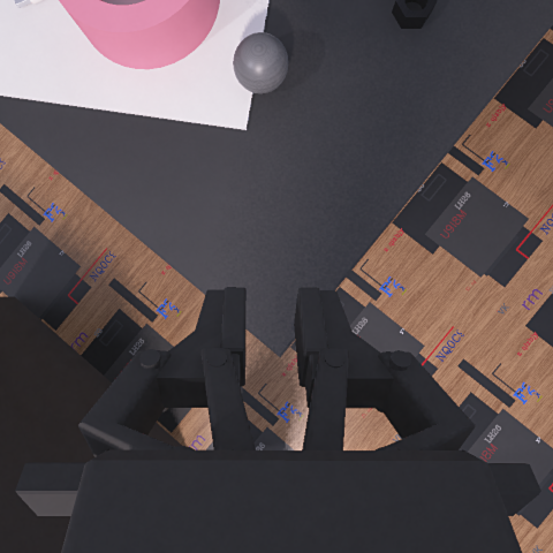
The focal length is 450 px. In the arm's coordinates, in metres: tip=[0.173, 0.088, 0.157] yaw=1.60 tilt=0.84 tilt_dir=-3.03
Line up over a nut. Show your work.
Nut: pixel (413, 16)
Going straight down, the gripper lands at: (283, 305)
Error right in the image ≈ 0.094 m
Error up in the image ≈ 0.208 m
Image right, in the arm's axes = (cos(yaw), sin(yaw)) = (cos(1.60), sin(1.60)) = (-0.029, 1.000)
Image up, in the arm's axes = (-sin(yaw), cos(yaw)) = (-1.000, -0.029)
Move = error right × image right + error up × image up = 0.094 × (-0.029, 1.000) + 0.208 × (-1.000, -0.029) = (-0.211, 0.088) m
Goal = tip + move = (0.173, 0.088) + (-0.211, 0.088) = (-0.038, 0.176) m
Length of the move = √((-0.211)² + 0.088²) = 0.229 m
Already lined up (within 0.02 m)? 0.229 ≥ 0.02, so no
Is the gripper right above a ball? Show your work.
Ball: pixel (260, 62)
Going straight down, the gripper lands at: (283, 305)
Error right in the image ≈ -0.014 m
Error up in the image ≈ 0.163 m
Image right, in the arm's axes = (cos(yaw), sin(yaw)) = (cos(1.60), sin(1.60)) = (-0.029, 1.000)
Image up, in the arm's axes = (-sin(yaw), cos(yaw)) = (-1.000, -0.029)
Move = error right × image right + error up × image up = -0.014 × (-0.029, 1.000) + 0.163 × (-1.000, -0.029) = (-0.163, -0.019) m
Goal = tip + move = (0.173, 0.088) + (-0.163, -0.019) = (0.010, 0.069) m
Length of the move = √((-0.163)² + (-0.019)²) = 0.164 m
Lined up (within 0.02 m)? 0.164 ≥ 0.02, so no
